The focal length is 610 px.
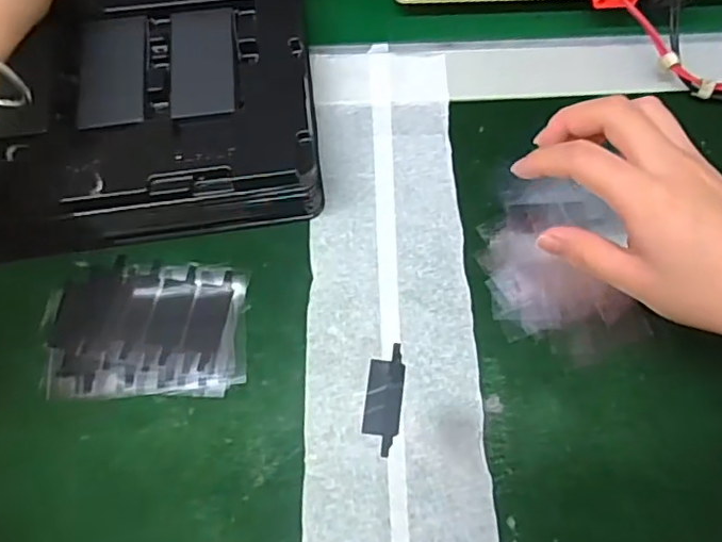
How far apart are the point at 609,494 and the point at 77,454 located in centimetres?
26.2

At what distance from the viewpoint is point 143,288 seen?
35.4 centimetres

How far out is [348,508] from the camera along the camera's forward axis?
312 mm

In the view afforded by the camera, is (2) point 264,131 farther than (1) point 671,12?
No

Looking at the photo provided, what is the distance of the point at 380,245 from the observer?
0.360 metres

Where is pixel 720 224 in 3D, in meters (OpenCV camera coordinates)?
(0.149, -0.019, 0.244)

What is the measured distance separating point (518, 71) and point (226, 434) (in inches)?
11.21

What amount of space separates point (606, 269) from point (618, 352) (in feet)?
0.238

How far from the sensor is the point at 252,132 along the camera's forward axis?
330 mm

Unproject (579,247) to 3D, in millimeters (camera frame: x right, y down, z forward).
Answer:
(104, -12, 286)

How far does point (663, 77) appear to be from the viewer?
1.255 ft

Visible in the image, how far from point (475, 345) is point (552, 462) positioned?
0.069m

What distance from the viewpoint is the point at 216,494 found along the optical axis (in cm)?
31.7

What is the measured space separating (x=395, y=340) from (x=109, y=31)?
0.815ft

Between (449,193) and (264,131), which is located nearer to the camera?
(264,131)

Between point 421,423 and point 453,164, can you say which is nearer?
point 421,423

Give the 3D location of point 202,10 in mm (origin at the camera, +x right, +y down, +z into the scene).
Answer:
(-97, -161, 370)

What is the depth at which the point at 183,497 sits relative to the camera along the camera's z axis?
31.6 centimetres

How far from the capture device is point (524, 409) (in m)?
0.323

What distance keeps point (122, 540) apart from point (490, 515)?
174 mm

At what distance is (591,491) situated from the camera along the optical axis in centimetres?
30.6
